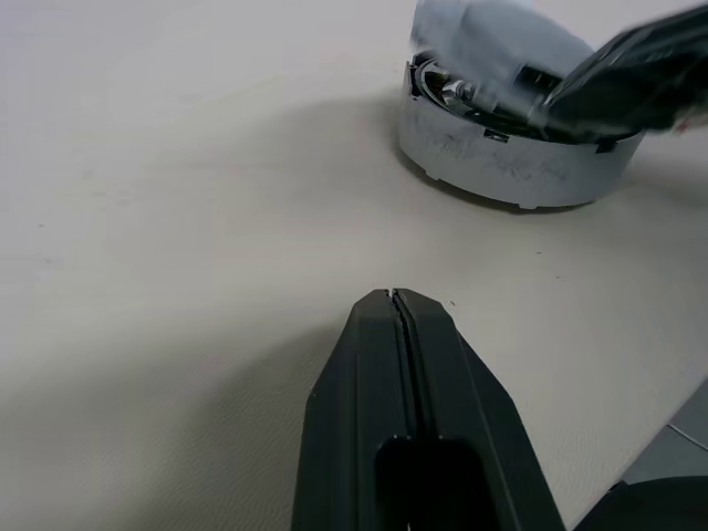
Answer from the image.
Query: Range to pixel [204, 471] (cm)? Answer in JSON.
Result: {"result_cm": 8.2}
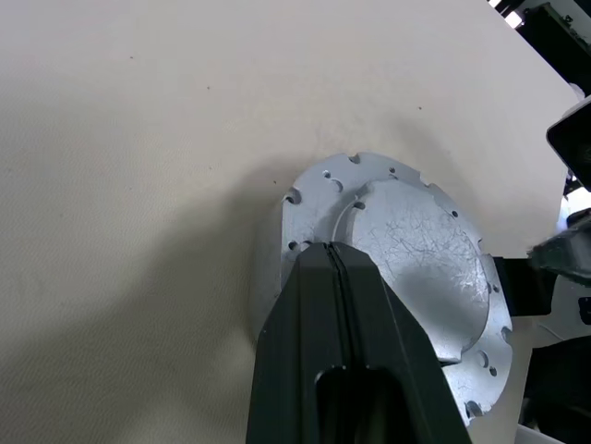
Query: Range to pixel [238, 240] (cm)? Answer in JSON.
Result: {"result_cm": 13.0}
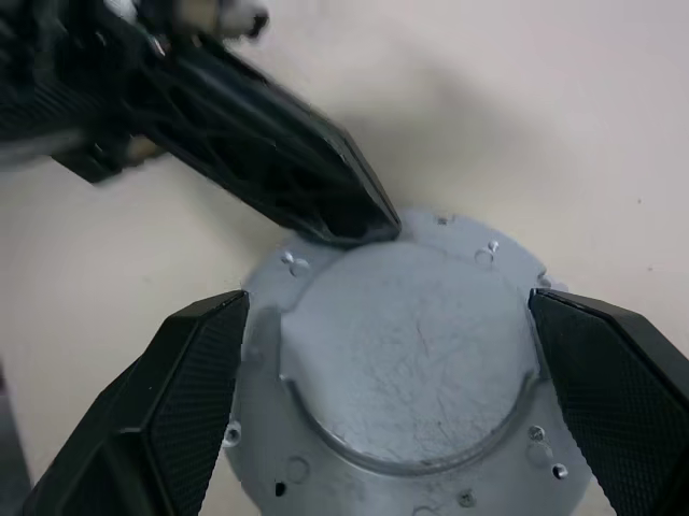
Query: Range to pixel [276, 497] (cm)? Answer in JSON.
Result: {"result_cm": 8.4}
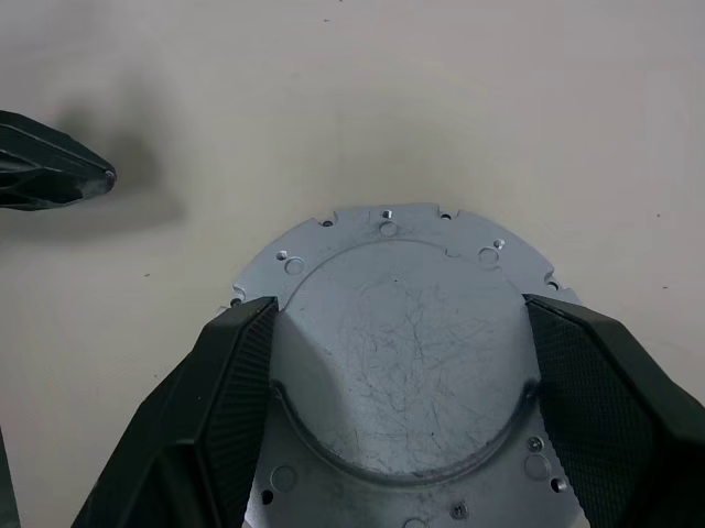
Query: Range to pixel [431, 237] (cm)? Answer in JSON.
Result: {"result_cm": 10.9}
